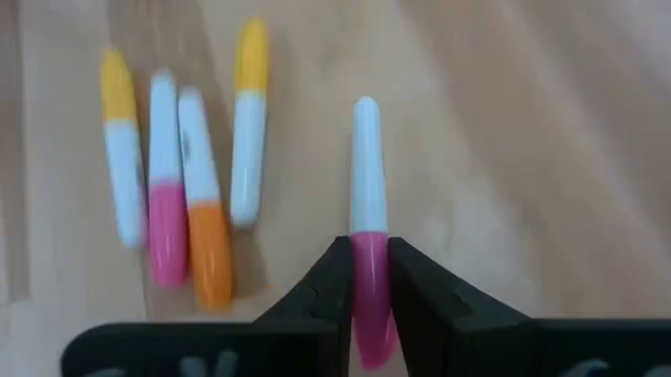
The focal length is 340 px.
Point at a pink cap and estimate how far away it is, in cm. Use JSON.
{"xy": [169, 245], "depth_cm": 11.8}
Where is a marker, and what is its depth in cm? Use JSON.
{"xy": [253, 47], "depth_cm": 14.0}
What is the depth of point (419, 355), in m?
0.07
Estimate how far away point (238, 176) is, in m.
0.12
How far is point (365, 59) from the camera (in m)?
0.14
